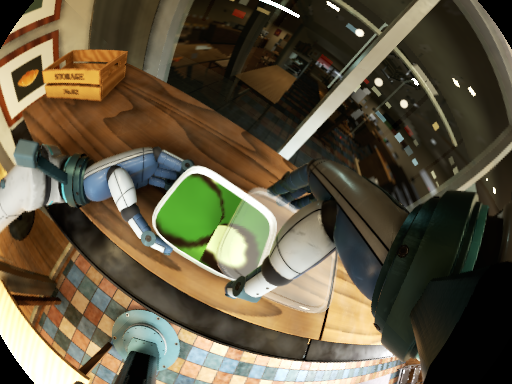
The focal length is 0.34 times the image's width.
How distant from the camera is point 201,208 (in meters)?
0.193

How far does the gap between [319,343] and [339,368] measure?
2.394 m

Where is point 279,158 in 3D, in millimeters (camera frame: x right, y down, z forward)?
(57, -81, 420)

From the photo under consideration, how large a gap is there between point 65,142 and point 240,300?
1.330ft

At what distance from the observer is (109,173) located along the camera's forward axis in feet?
0.468

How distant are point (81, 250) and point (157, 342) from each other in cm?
122.2

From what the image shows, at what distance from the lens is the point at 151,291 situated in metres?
0.185

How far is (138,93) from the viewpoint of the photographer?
310 millimetres

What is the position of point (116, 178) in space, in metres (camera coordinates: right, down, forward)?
(-0.143, -0.014, 0.141)

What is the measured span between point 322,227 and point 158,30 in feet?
3.383

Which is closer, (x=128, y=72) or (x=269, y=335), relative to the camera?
(x=269, y=335)

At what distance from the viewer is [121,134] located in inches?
9.69

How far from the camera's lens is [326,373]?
1.174 metres

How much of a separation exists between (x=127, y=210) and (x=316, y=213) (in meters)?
0.174

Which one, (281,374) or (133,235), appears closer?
(133,235)

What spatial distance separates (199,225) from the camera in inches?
7.20

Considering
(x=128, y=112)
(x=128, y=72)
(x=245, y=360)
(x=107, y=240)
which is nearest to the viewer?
(x=107, y=240)

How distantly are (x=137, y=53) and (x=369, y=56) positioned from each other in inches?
40.27

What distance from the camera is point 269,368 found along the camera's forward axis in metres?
1.061

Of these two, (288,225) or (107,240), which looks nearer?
(288,225)

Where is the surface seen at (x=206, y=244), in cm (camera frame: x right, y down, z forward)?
(-5.3, 5.6, 17.7)

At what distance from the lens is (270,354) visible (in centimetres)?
20.3

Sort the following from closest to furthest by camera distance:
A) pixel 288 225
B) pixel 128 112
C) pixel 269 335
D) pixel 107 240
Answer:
pixel 288 225
pixel 107 240
pixel 269 335
pixel 128 112
